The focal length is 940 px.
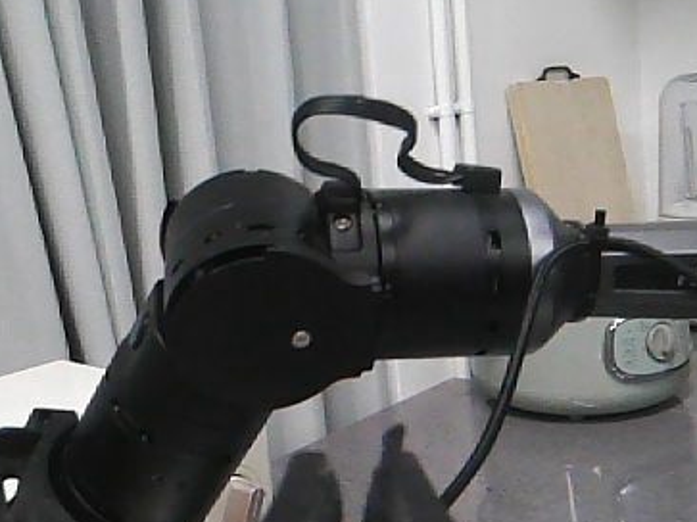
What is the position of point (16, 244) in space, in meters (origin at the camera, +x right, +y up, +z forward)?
(-0.282, 0.014, 0.807)

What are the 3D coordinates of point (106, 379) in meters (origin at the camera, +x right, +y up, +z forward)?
(-0.080, -0.039, 0.314)

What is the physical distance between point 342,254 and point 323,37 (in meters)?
0.834

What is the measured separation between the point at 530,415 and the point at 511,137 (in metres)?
0.441

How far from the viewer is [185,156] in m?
0.936

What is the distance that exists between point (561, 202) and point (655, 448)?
51.5 cm

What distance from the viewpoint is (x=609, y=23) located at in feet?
5.050

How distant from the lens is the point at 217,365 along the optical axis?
269 mm

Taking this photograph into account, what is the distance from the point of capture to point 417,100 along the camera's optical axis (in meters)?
1.177

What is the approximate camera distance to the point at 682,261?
30.7cm

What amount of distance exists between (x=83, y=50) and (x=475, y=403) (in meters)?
0.584

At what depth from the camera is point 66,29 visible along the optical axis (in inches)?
32.35

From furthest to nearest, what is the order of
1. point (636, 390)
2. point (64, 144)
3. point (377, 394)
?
point (377, 394) > point (636, 390) > point (64, 144)

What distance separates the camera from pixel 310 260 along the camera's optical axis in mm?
260

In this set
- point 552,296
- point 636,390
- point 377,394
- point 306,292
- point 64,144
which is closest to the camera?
point 306,292

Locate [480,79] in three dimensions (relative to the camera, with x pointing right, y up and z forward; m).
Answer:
(0.177, 0.242, 1.260)

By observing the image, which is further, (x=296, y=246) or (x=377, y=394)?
(x=377, y=394)

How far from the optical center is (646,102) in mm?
1642

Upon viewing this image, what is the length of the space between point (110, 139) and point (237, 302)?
2.175 feet

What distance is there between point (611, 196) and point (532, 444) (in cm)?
62.9

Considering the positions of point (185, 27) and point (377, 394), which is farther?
point (377, 394)

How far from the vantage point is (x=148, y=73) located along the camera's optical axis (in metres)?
0.903

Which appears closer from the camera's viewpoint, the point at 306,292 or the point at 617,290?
the point at 306,292
